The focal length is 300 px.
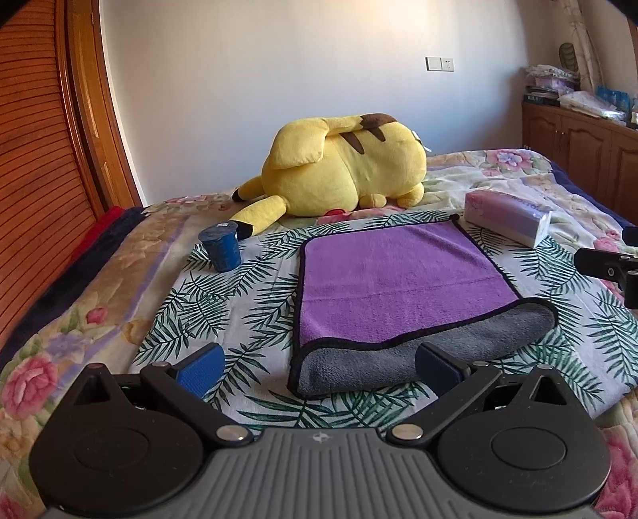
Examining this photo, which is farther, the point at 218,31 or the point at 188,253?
the point at 218,31

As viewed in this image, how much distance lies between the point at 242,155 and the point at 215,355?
161.2 centimetres

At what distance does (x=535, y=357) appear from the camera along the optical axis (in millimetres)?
236

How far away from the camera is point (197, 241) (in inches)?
24.01

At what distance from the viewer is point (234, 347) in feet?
1.051

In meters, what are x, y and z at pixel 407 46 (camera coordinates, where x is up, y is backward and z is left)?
(1.226, -1.184, -0.459)

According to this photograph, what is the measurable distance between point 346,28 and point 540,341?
1.616 meters

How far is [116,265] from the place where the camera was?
1.695ft

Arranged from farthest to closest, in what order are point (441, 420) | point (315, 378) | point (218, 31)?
1. point (218, 31)
2. point (315, 378)
3. point (441, 420)

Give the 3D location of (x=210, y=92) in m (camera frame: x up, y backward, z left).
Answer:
(0.986, -1.295, 0.596)

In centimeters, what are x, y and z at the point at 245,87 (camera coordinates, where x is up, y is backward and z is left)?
(99.3, -130.0, 40.4)

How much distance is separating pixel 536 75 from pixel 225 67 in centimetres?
176.4

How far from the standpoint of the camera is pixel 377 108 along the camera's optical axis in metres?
1.395

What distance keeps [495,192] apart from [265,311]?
43.6 cm

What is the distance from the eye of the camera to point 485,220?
46.0cm

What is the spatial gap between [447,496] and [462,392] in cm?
4.1

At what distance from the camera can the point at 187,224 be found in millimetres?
679

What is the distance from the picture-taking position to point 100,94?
1078mm

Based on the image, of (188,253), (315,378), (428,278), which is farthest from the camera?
(188,253)

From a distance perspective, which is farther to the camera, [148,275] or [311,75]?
[311,75]

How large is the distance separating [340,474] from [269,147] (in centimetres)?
165.6

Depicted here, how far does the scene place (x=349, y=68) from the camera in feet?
4.167

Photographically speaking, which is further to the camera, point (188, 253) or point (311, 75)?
point (311, 75)
